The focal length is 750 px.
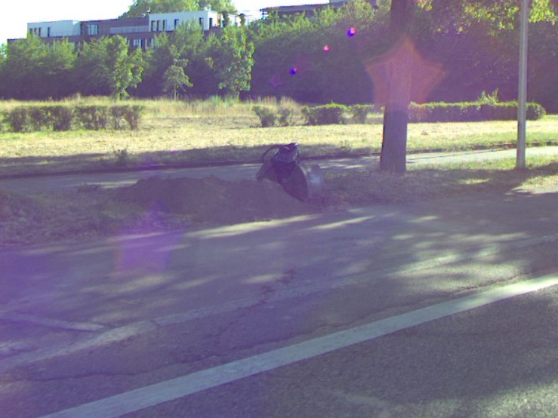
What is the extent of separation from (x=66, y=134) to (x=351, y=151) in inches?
277

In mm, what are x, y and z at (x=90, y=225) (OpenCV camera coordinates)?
(-2087, 174, 8227)

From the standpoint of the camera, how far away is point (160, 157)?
14.6m

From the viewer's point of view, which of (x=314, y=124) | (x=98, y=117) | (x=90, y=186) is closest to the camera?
(x=90, y=186)

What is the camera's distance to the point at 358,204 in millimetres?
10696

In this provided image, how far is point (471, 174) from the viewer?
559 inches

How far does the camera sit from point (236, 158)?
623 inches

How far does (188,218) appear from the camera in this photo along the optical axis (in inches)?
356

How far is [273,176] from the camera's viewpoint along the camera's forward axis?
36.2ft

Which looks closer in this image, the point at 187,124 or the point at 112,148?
the point at 112,148

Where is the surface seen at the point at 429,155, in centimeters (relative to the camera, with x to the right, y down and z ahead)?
(357, -126, 1823)

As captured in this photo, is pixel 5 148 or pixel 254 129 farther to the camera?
pixel 254 129

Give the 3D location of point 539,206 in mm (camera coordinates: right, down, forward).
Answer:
(3754, -71, 11276)

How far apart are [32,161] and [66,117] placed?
25.3 ft

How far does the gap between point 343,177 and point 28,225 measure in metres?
6.28

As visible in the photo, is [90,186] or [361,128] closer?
[90,186]

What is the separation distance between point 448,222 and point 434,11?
10.3 meters

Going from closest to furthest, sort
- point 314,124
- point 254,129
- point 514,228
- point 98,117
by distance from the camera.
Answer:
point 514,228
point 98,117
point 254,129
point 314,124

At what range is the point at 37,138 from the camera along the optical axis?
16.7 metres

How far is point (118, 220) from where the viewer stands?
334 inches

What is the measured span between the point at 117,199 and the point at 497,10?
12.3m

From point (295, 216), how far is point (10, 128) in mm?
12258

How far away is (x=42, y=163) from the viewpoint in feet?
42.6
